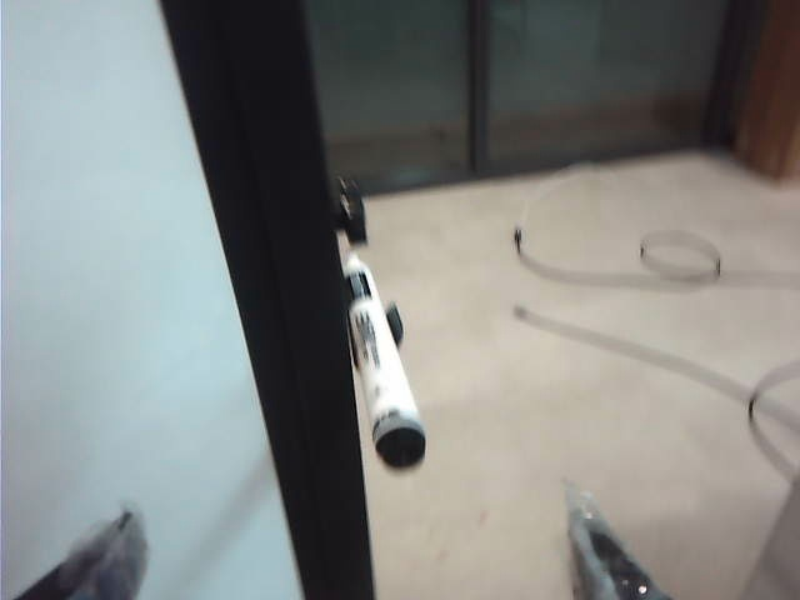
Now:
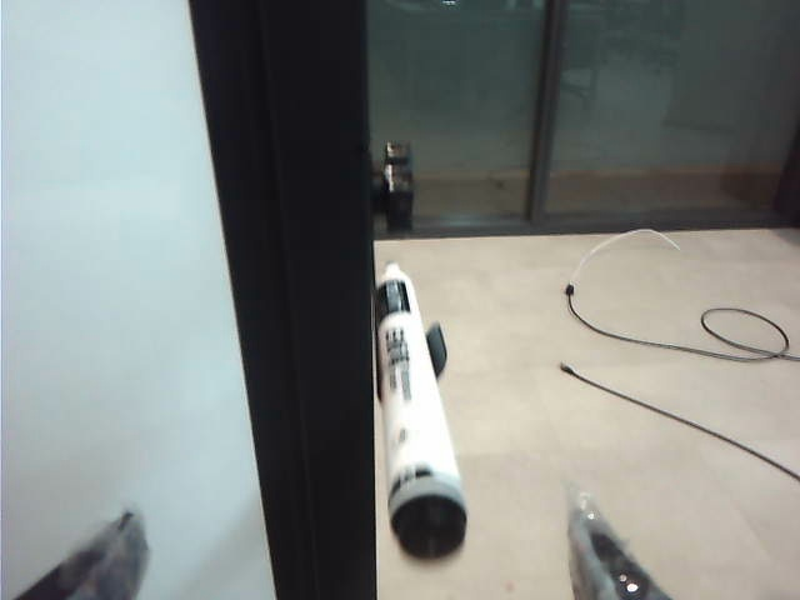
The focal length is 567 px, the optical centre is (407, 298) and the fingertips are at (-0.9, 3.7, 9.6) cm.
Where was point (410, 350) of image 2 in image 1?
[375, 329]
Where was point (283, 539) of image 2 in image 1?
[288, 479]
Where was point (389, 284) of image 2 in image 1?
[352, 276]
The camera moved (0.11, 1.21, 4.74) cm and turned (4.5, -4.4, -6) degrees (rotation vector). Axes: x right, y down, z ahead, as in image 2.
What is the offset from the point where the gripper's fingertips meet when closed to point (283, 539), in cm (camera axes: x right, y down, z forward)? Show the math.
Match in image 1: (288, 479)
Lens distortion: small
Corrected for the turn = (288, 479) rotated by (-4.5, 4.4, 6) degrees = (309, 515)
Parallax in x = 309 - 283 = 26 px
Pixels from centre = 309 - 407 = -98 px
Depth = (focal length * move right - pixels from centre * move ahead) / parallax = (567 * 0.11 - (-98) * 4.74) / 26 = (62.37 - (-464.52)) / 26 = 526.89 / 26 = 20.3 cm
Right of the camera = (x - centre x) * depth / focal length = (283 - 407) * 20.3 / 567 = -4.4 cm
Down from the camera = (y - centre y) * depth / focal length = (539 - 298) * 20.3 / 567 = 8.6 cm
Offset = (right, down, depth) - fingertips = (-4.4, 8.6, 20.3) - (-0.9, 3.7, 9.6) = (-3.5, 4.9, 10.7) cm
Between the fingers? no
